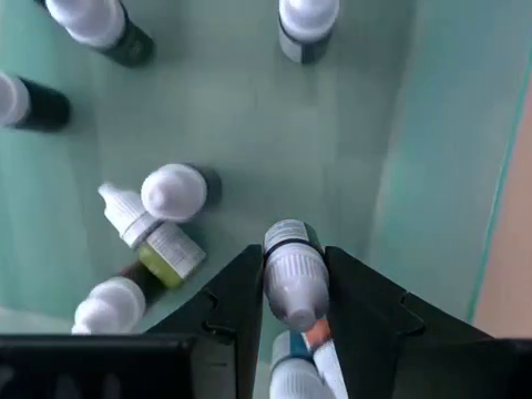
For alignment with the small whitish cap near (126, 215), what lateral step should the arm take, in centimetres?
left by 6
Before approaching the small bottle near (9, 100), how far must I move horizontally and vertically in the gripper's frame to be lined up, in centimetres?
left by 10 / up by 5
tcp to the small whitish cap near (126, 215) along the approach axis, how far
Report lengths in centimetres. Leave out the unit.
2
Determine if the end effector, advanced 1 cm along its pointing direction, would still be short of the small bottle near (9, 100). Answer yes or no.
Yes.
